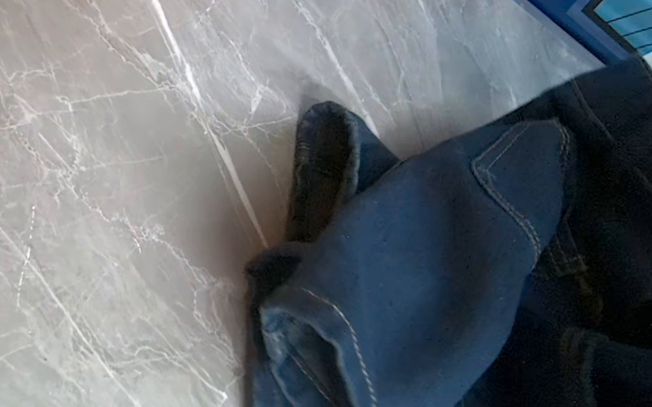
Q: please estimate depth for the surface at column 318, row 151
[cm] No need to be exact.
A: 35 cm
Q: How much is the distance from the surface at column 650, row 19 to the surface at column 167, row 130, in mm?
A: 601 mm
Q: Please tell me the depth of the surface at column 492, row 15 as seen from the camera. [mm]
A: 557 mm
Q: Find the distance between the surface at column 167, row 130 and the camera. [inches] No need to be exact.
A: 11 in
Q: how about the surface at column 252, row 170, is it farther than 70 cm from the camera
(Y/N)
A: N
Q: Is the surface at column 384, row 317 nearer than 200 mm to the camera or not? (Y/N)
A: N
